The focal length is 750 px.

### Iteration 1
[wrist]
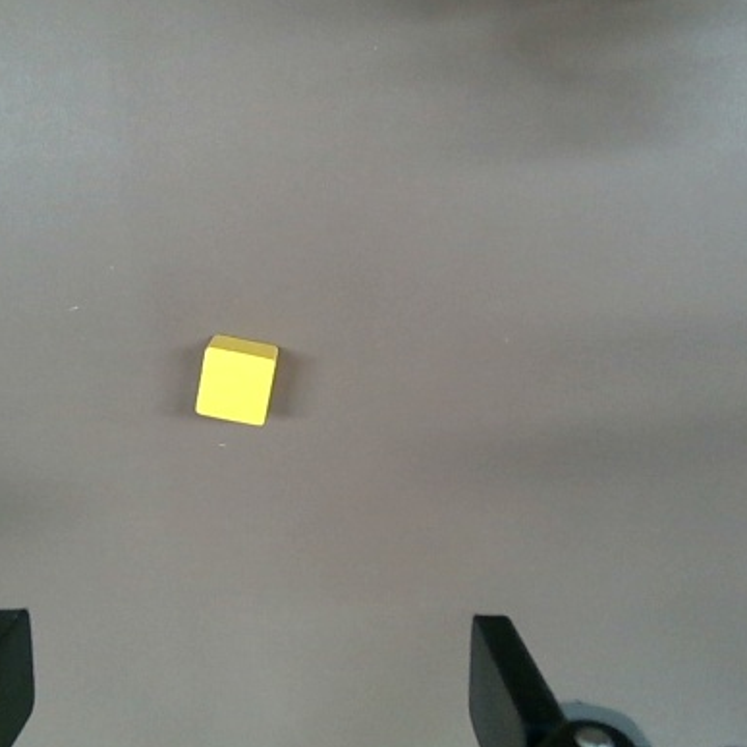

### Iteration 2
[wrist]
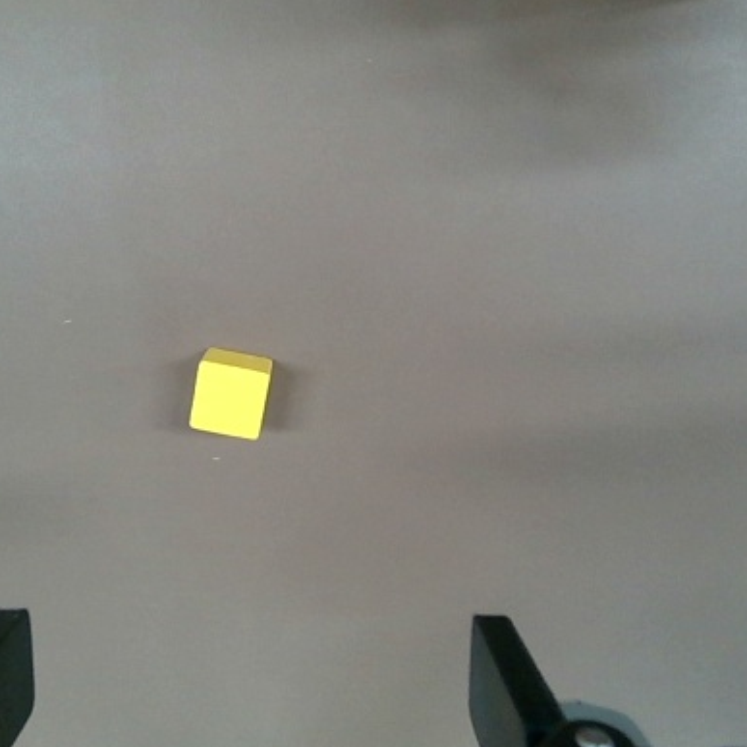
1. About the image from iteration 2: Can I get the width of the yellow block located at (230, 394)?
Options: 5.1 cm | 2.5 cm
5.1 cm
